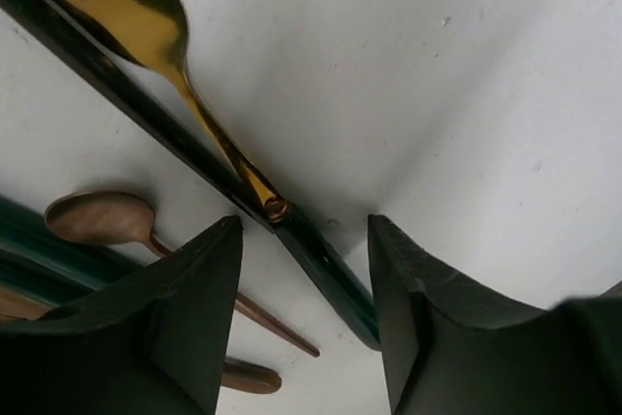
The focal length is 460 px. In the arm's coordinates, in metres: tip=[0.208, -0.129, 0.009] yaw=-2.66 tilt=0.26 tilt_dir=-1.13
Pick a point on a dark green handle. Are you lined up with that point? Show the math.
Dark green handle: at (335, 278)
Going straight down, the gripper lands at: (301, 224)
Error right in the picture ≈ 0.011 m
Error up in the picture ≈ -0.020 m
Picture right, in the arm's axes = (cos(yaw), sin(yaw)) = (cos(-2.66), sin(-2.66)) = (-0.886, -0.463)
Picture up, in the arm's axes = (-sin(yaw), cos(yaw)) = (0.463, -0.886)
Move = error right × picture right + error up × picture up = 0.011 × (-0.886, -0.463) + (-0.020) × (0.463, -0.886) = (-0.019, 0.013) m
New position = tip + move = (0.208, -0.129) + (-0.019, 0.013) = (0.189, -0.116) m
Length of the move = √((-0.019)² + 0.013²) = 0.023 m
Lined up (within 0.02 m)? 0.023 ≥ 0.02, so no
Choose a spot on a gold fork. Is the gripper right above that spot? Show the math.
Gold fork: at (130, 2)
Going straight down, the gripper lands at: (301, 224)
Error right in the picture ≈ -0.036 m
Error up in the picture ≈ 0.072 m
Picture right, in the arm's axes = (cos(yaw), sin(yaw)) = (cos(-2.66), sin(-2.66)) = (-0.886, -0.463)
Picture up, in the arm's axes = (-sin(yaw), cos(yaw)) = (0.463, -0.886)
Move = error right × picture right + error up × picture up = -0.036 × (-0.886, -0.463) + 0.072 × (0.463, -0.886) = (0.065, -0.047) m
New position = tip + move = (0.208, -0.129) + (0.065, -0.047) = (0.273, -0.176) m
Length of the move = √(0.065² + (-0.047)²) = 0.080 m
Lined up (within 0.02 m)? 0.080 ≥ 0.02, so no
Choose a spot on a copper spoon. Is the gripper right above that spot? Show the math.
Copper spoon: at (98, 217)
Going straight down, the gripper lands at: (301, 224)
Error right in the picture ≈ -0.059 m
Error up in the picture ≈ 0.013 m
Picture right, in the arm's axes = (cos(yaw), sin(yaw)) = (cos(-2.66), sin(-2.66)) = (-0.886, -0.463)
Picture up, in the arm's axes = (-sin(yaw), cos(yaw)) = (0.463, -0.886)
Move = error right × picture right + error up × picture up = -0.059 × (-0.886, -0.463) + 0.013 × (0.463, -0.886) = (0.058, 0.016) m
New position = tip + move = (0.208, -0.129) + (0.058, 0.016) = (0.266, -0.113) m
Length of the move = √(0.058² + 0.016²) = 0.060 m
Lined up (within 0.02 m)? 0.060 ≥ 0.02, so no
